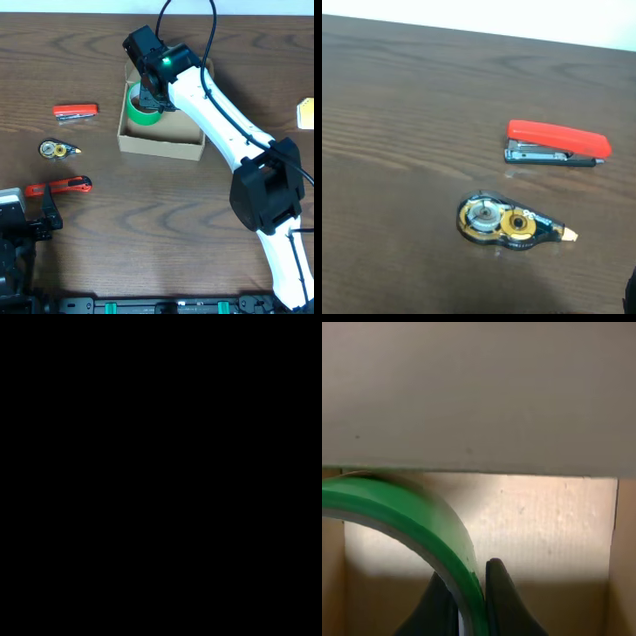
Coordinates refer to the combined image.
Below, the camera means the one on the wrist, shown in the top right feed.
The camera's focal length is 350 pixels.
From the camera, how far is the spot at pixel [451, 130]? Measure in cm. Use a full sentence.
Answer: The spot at pixel [451, 130] lies at roughly 38.2 cm from the camera.
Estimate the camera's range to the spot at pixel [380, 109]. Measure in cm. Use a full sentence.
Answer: The depth at the spot at pixel [380, 109] is 40.1 cm.
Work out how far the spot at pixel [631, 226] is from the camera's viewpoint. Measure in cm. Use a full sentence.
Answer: The depth at the spot at pixel [631, 226] is 30.1 cm.
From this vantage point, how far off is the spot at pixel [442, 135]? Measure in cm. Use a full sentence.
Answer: The depth at the spot at pixel [442, 135] is 37.4 cm.
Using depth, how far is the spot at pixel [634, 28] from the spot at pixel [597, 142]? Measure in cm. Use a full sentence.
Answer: As the crow flies, the spot at pixel [634, 28] to the spot at pixel [597, 142] is 31.9 cm.
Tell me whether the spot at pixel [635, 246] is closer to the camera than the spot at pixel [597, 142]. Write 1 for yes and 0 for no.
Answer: 1
